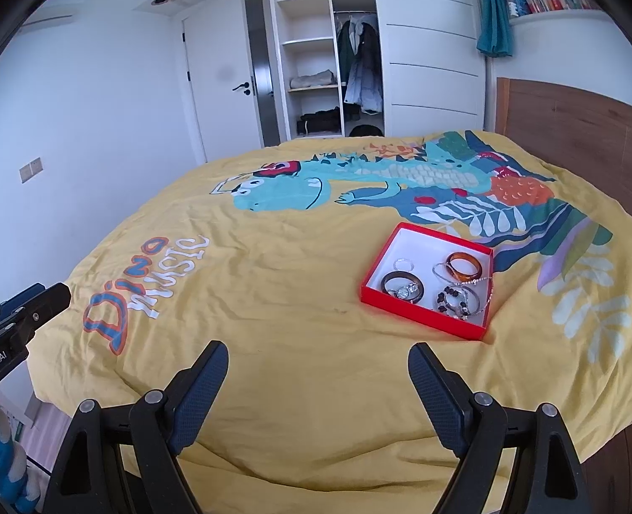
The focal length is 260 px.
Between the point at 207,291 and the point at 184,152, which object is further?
the point at 184,152

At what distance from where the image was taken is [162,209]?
0.86 meters

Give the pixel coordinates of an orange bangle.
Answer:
(464, 265)

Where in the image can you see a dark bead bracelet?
[453, 301]

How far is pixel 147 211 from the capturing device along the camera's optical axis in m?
0.91

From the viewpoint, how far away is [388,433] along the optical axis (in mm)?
238

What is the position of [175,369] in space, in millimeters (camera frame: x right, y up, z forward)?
(-213, -165, 322)

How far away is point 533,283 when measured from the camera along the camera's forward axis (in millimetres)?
356

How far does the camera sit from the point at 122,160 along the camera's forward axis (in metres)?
1.47

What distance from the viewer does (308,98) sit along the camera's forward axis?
73.75 inches

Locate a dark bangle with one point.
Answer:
(403,284)

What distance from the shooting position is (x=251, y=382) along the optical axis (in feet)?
1.00

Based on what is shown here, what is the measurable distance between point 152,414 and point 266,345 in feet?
1.01

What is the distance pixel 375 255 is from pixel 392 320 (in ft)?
0.54

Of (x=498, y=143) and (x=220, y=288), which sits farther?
(x=498, y=143)

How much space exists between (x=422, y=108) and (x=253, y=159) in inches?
45.75

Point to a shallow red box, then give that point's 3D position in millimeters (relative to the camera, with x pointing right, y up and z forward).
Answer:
[418,318], at (152, -90, 358)

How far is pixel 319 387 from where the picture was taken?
0.966 ft

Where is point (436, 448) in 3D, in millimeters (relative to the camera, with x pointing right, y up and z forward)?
(135, -210, 207)

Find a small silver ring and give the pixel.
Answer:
(405, 264)

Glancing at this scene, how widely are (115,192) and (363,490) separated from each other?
2.10 meters
